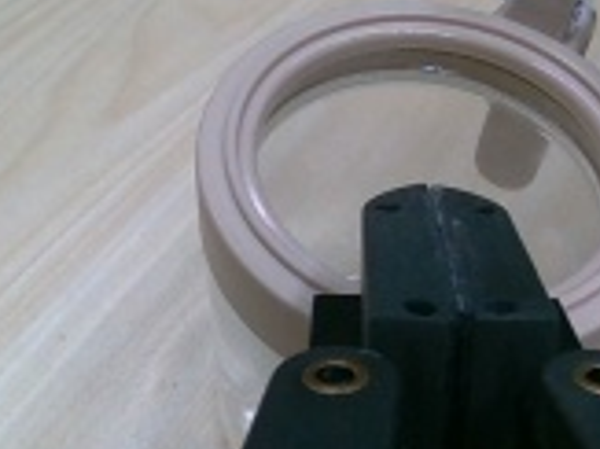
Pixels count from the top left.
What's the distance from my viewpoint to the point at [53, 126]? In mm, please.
263 mm
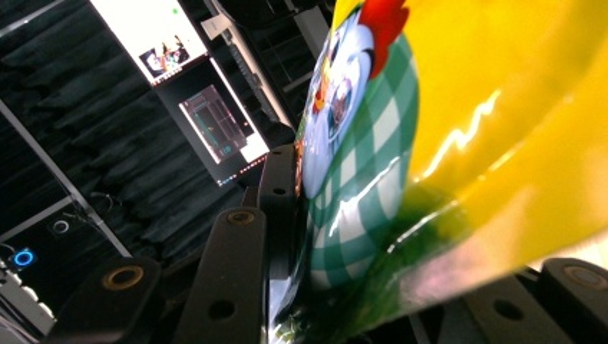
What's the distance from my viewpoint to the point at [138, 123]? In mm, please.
2225 mm
